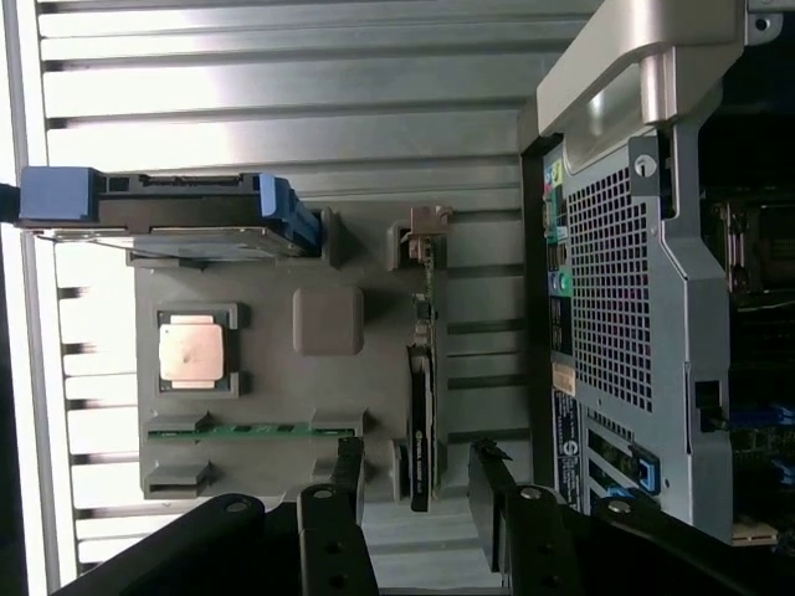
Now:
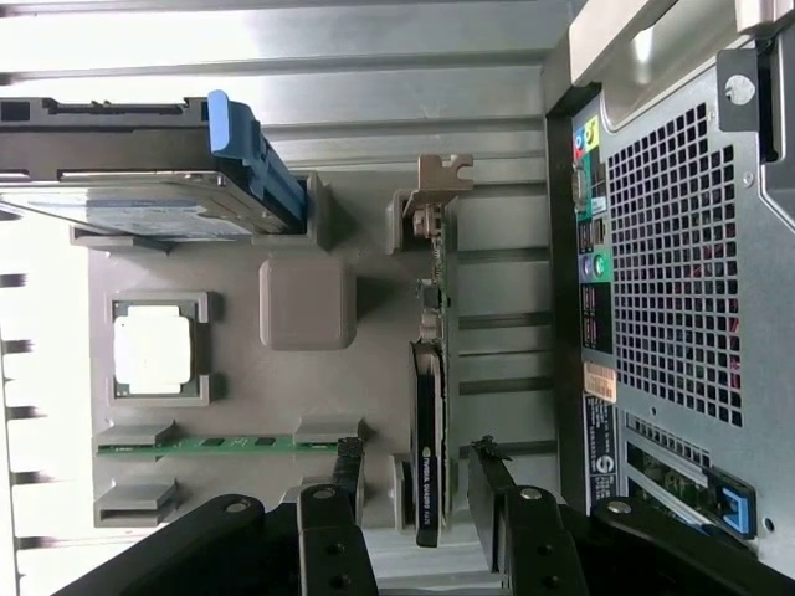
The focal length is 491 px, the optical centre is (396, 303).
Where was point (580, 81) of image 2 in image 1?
[546, 132]
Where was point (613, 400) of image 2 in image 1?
[572, 394]
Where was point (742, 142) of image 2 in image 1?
[650, 202]
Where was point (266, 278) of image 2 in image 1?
[298, 303]
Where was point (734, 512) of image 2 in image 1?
[646, 475]
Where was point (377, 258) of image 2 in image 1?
[378, 275]
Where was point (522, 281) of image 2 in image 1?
[502, 292]
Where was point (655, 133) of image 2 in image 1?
[600, 181]
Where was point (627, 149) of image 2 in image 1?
[582, 191]
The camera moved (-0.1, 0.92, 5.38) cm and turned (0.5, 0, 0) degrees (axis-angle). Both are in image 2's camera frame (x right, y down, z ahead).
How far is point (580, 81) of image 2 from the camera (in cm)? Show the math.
Same point in image 1: (546, 132)
Lens distortion: small
Without the rotation = (546, 132) rotated by (-0.5, 0, 0) degrees = (546, 137)
Parallax in y = 137 - 81 = 56 px
Pixels from centre = 137 - 303 = -166 px
Depth = (focal length * move down - pixels from centre * move ahead) / parallax = (491 * 0.92 - (-166) * 5.38) / 56 = (451.72 - (-893.08)) / 56 = 1344.8 / 56 = 24.0 cm
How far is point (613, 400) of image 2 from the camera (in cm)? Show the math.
Same point in image 1: (572, 394)
Lens distortion: small
Without the rotation = (572, 394) rotated by (-0.5, 0, 0) degrees = (572, 398)
Parallax in x = 572 - 613 = -41 px
Pixels from centre = 572 - 396 = 176 px
Depth = (focal length * move right - pixels from centre * move ahead) / parallax = (491 * (-0.1) - 176 * 5.38) / (-41) = (-49.1 - 946.88) / (-41) = -995.98 / (-41) = 24.3 cm
